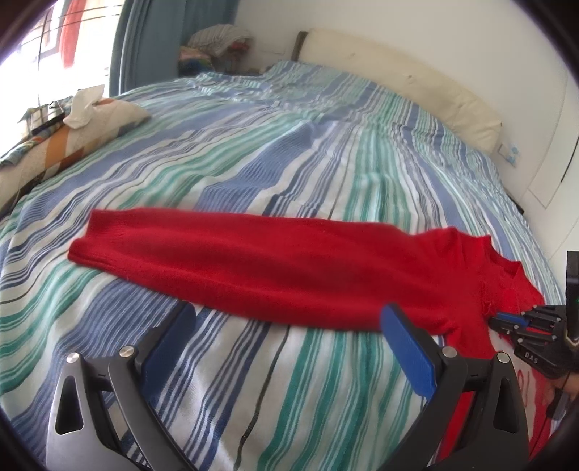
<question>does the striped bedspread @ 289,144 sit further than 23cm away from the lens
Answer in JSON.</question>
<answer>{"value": true}</answer>
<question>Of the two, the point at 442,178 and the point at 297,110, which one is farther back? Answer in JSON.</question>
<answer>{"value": "point at 297,110"}</answer>
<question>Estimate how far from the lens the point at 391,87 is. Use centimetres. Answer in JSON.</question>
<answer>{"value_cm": 112.7}</answer>
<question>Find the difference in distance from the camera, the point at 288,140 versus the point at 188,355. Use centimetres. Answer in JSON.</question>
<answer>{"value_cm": 25.6}</answer>
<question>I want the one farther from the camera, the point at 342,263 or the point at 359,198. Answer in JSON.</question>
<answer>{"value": "point at 359,198"}</answer>
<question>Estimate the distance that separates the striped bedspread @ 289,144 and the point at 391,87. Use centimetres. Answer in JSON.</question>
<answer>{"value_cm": 136.3}</answer>
